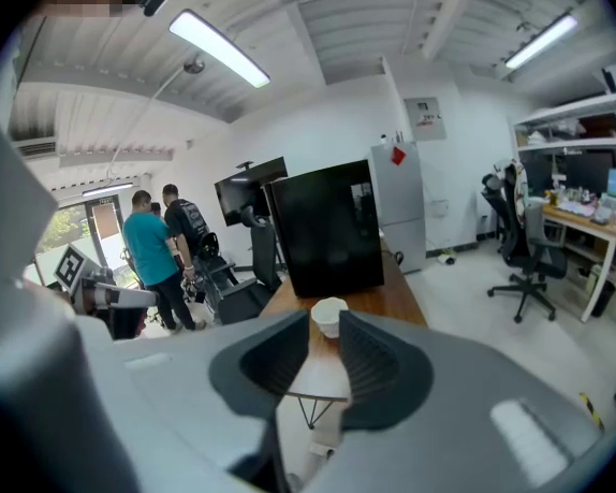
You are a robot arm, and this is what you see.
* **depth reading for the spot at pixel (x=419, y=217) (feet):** 4.8
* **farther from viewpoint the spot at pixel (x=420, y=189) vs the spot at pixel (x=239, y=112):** spot at pixel (x=239, y=112)
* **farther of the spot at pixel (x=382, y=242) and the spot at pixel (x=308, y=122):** spot at pixel (x=308, y=122)
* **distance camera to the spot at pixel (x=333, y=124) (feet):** 5.7
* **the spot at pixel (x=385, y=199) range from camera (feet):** 4.8
